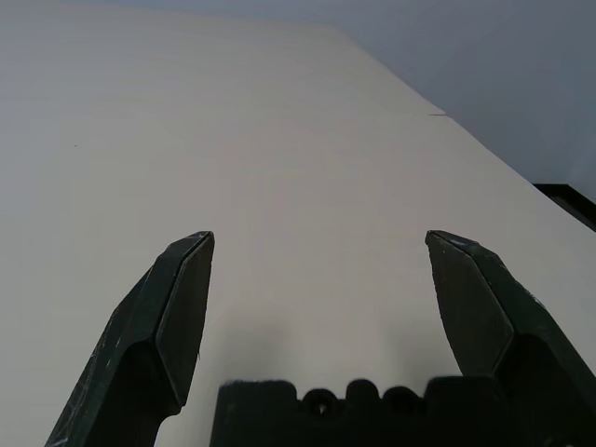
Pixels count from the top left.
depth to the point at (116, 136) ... 31.2 cm.
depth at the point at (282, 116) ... 39.2 cm.
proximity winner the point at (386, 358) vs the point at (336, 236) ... The point at (386, 358).
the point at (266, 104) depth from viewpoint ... 41.5 cm.
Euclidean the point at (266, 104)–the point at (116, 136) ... 17.0 cm.
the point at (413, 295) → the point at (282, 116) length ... 25.7 cm.
